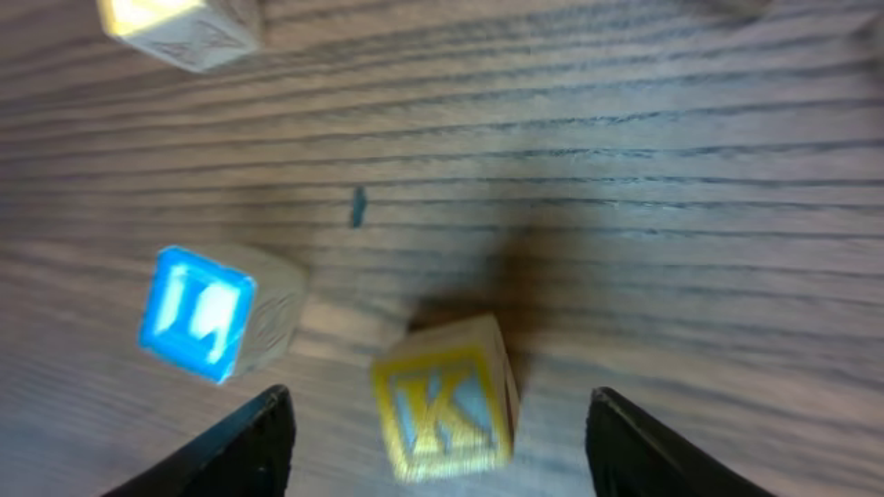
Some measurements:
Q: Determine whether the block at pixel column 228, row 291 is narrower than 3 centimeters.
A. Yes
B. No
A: B. No
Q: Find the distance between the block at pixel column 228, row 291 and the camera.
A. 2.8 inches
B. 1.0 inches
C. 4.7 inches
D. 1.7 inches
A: C. 4.7 inches
